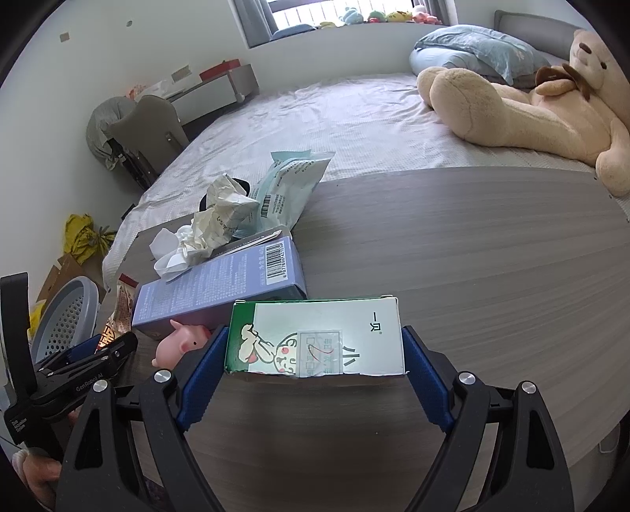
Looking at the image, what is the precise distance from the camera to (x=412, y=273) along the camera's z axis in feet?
0.540

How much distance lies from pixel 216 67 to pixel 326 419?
1723 mm

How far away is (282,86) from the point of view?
1.339 meters

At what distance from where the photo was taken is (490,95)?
30.2 centimetres

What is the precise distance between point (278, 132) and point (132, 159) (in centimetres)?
114.1

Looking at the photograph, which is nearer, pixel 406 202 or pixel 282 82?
pixel 406 202

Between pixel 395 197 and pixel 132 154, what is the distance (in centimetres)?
160.2

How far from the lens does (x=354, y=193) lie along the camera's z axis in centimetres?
23.7

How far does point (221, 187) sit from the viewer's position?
204 mm

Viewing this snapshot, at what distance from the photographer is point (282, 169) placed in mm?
208

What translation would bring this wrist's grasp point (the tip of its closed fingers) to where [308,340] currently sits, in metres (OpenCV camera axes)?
(-0.004, -0.003, -0.028)

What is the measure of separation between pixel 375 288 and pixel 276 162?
0.168 meters

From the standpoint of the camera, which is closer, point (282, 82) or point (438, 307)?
point (438, 307)

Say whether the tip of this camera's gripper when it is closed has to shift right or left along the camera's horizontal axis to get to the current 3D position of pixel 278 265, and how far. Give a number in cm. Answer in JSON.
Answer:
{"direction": "left", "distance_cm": 2.5}

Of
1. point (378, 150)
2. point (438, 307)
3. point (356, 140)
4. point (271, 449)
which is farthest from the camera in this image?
point (356, 140)

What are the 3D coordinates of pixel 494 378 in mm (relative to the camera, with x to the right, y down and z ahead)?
(107, 69, 103)

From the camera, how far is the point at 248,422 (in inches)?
4.90

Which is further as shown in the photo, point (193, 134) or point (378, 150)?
point (193, 134)

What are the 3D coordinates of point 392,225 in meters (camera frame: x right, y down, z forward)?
(0.066, -0.033, 0.198)

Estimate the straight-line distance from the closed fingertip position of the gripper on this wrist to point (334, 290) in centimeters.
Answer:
4.8

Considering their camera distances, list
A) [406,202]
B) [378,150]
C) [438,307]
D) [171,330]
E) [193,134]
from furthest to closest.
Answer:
[193,134]
[378,150]
[406,202]
[171,330]
[438,307]

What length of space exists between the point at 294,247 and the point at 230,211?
7.0 cm

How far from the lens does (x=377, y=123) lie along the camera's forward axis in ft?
1.914

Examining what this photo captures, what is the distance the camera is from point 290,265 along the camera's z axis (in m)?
0.155

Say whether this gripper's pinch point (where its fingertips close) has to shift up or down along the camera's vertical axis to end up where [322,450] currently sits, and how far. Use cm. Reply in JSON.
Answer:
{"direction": "down", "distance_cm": 6.8}

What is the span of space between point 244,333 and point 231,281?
0.204ft

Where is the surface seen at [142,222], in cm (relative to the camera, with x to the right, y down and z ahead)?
(-49.1, -11.7, 55.1)
